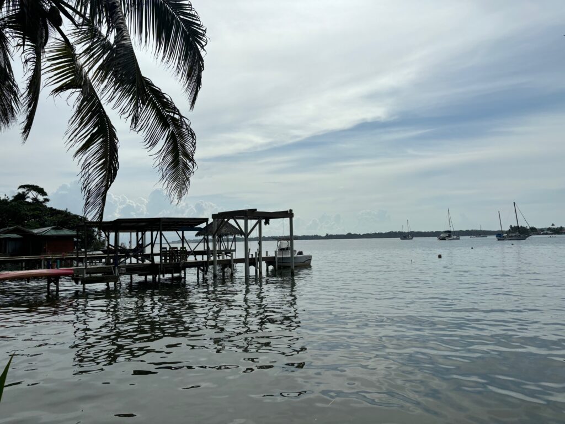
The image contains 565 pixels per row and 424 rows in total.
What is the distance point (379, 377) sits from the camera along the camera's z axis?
26.9 ft

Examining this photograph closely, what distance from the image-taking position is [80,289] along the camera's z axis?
1036 inches

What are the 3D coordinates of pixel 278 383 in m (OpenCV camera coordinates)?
(-0.08, 3.33, 8.02)

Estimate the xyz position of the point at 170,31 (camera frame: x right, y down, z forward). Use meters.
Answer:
(-1.73, -2.79, 6.40)

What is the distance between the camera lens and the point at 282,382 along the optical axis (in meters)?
8.07

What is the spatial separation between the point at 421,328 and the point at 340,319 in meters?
2.76

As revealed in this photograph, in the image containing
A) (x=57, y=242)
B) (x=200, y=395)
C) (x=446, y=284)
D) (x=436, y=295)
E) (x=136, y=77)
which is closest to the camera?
(x=136, y=77)

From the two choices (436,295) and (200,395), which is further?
(436,295)

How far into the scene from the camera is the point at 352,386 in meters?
7.81

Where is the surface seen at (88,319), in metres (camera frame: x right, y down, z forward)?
(-7.12, 3.95, 15.15)

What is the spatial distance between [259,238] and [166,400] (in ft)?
83.1

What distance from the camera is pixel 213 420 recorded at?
21.2ft

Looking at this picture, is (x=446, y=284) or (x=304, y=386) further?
(x=446, y=284)

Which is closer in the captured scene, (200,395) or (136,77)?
(136,77)

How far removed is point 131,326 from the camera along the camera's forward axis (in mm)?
13828

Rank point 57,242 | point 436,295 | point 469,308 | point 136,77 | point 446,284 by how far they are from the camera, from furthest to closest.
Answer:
point 57,242 > point 446,284 > point 436,295 > point 469,308 > point 136,77

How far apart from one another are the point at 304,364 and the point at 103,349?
5.37 metres

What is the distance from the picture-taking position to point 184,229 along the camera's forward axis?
31156mm

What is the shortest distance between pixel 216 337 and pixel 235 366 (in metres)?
2.99

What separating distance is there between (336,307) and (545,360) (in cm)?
871

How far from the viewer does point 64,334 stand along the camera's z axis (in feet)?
41.7

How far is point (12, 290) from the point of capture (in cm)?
2583

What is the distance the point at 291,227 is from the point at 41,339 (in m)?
22.0
